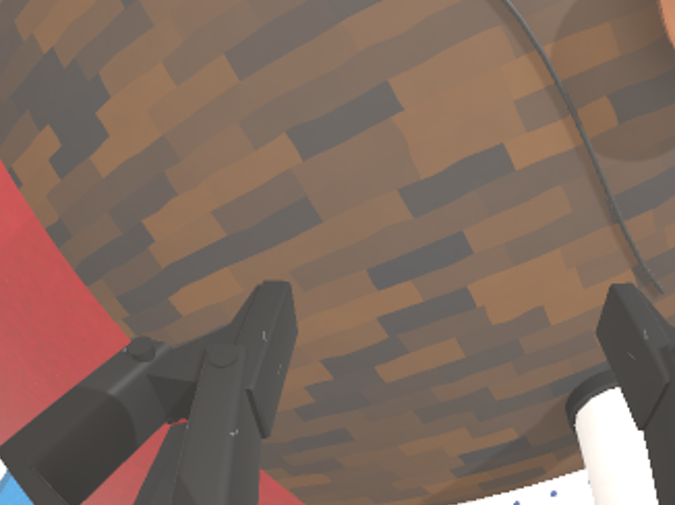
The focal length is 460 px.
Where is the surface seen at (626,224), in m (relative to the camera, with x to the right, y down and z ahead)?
(0.214, -0.018, 0.296)

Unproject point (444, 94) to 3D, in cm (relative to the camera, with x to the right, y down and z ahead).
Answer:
(6.6, -10.0, 27.6)

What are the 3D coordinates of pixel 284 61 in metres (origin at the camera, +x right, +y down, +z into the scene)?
(-0.037, -0.123, 0.283)

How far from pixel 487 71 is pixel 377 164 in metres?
0.096

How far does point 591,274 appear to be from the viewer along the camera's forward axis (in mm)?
323

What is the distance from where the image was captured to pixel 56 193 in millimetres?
376

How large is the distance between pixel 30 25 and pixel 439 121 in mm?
343

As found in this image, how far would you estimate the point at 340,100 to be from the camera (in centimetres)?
29.0

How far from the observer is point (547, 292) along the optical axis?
13.34 inches

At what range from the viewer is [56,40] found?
300 mm

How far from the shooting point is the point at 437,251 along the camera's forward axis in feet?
1.102

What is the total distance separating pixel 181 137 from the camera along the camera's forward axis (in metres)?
0.325

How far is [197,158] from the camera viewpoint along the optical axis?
33.1cm

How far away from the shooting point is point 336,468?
51.3 cm
